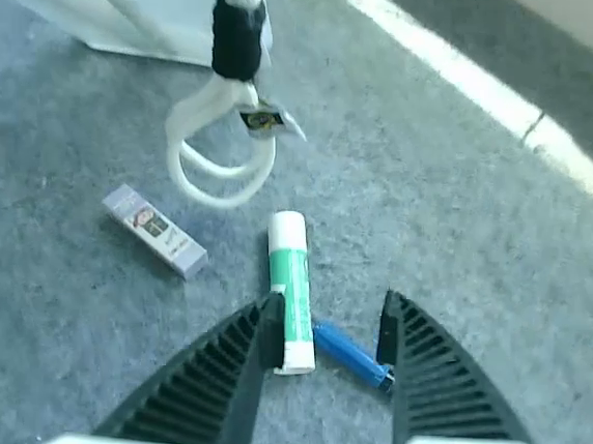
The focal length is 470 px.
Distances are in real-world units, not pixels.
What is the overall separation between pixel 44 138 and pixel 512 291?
283mm

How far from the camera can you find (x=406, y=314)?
116mm

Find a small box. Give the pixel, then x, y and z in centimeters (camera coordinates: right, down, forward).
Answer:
(152, 232), at (-7.2, 0.5, 23.9)

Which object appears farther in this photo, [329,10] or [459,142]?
[329,10]

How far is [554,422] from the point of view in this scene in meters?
0.224

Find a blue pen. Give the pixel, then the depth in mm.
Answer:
(351, 354), 220 mm

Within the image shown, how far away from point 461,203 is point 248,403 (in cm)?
22.2

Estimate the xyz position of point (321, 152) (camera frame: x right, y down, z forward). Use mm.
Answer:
(16, -44, 294)

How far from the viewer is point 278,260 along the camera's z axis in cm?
23.6

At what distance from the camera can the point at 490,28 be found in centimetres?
37.7

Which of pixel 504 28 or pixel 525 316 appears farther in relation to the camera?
pixel 504 28

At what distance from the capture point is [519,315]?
0.250m

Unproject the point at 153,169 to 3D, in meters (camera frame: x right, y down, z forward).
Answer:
(-0.082, -0.031, 0.275)

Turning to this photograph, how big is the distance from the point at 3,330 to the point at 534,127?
34.1cm

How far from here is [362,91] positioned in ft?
1.071

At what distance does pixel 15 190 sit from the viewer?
261mm

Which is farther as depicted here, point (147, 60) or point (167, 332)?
point (147, 60)

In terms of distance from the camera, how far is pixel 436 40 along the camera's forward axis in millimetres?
362

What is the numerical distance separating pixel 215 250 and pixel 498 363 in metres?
0.158

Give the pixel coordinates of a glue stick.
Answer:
(290, 289)
